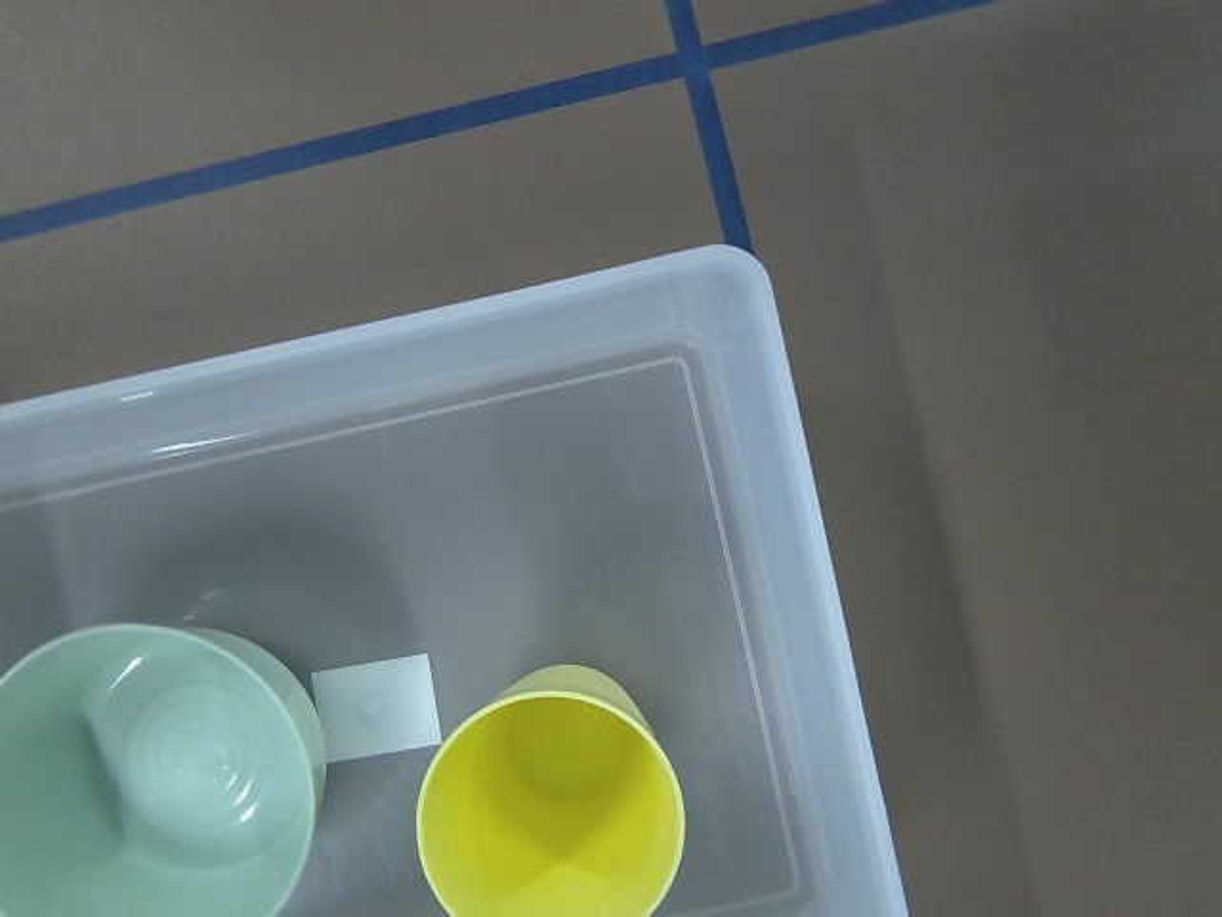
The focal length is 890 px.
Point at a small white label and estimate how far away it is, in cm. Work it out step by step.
Location: (377, 702)
Endpoints: (323, 718), (434, 698)
Size in pixels = √((434 - 323)² + (718 - 698)²) = 113 px
Physical size ≈ 4.3 cm
Distance = focal length × physical size / size in pixels = 890 × 4.3 / 113 = 33.9 cm
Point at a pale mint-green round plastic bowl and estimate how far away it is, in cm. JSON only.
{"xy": [153, 763], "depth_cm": 33.3}
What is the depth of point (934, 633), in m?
0.341
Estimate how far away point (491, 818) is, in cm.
30.0
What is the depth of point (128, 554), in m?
0.341
